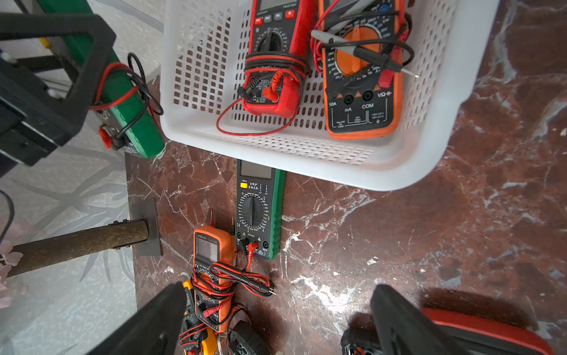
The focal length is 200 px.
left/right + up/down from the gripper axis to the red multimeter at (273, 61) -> In the end effector's frame, pointing the fingers straight at the red multimeter at (273, 61) calls for a shift of 0.6 cm to the left and 9.8 cm up.
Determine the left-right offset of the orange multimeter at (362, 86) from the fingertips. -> It comes to 8.7 cm to the right.
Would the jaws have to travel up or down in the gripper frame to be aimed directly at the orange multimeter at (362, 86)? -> In the gripper frame, the vertical direction toward the orange multimeter at (362, 86) is up.
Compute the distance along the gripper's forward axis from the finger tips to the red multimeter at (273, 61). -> 20.4 cm forward.
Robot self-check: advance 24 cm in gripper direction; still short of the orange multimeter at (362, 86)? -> No.
